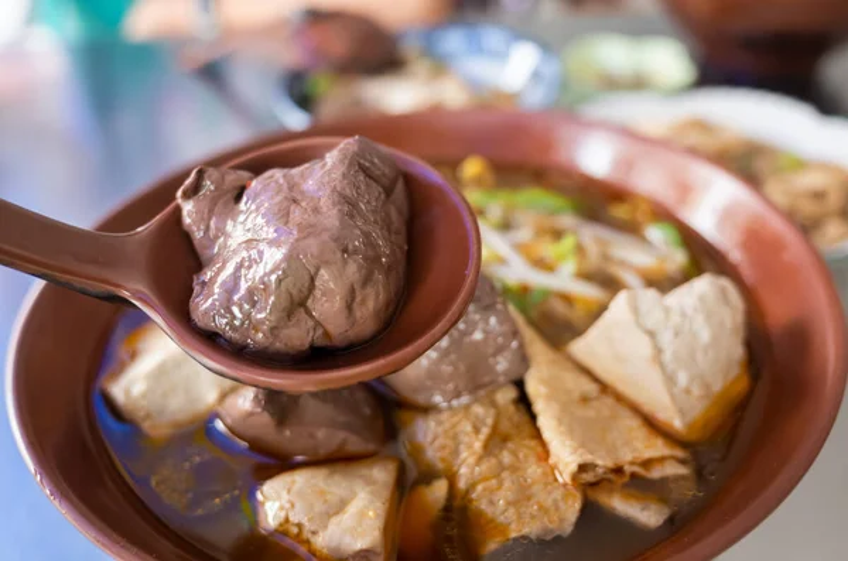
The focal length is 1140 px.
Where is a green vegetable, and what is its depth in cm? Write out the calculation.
Position in the image: (520, 199)
Opposite edges: (464, 194), (574, 204)
Size in the image = sqrt((574 - 464)^2 + (204 - 194)^2) = 110 px
Actual size: about 4.2 cm
Distance from the camera = focal length * actual size / size in the image = 1140 * 4.2 / 110 = 43.5 cm
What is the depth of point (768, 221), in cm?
38.5
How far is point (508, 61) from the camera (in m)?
0.58
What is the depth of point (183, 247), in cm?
32.8
